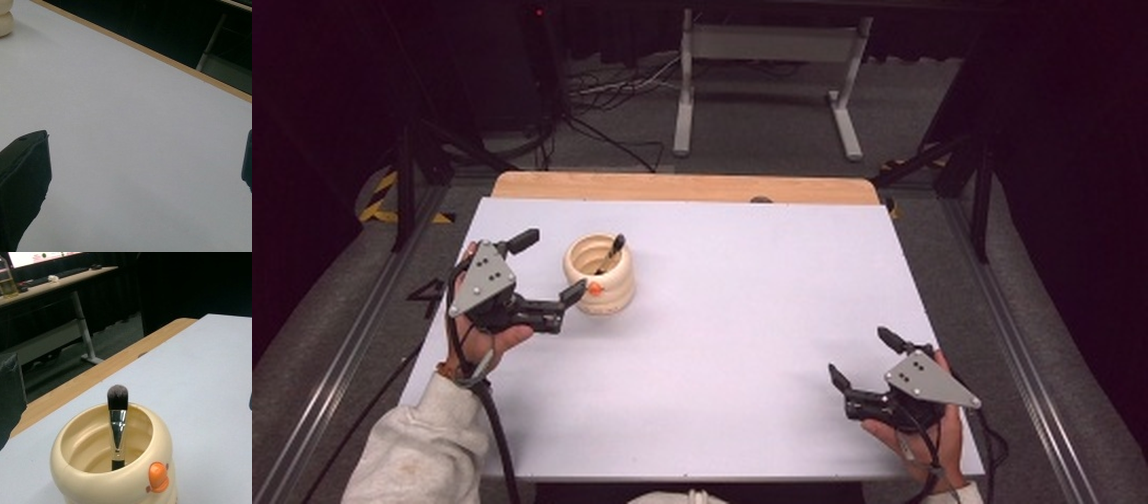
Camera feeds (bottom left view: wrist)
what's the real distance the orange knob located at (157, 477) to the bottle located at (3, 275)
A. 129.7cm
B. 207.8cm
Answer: A.
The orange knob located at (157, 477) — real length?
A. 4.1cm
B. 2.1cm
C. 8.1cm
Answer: B.
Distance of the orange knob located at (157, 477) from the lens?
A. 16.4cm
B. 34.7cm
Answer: A.
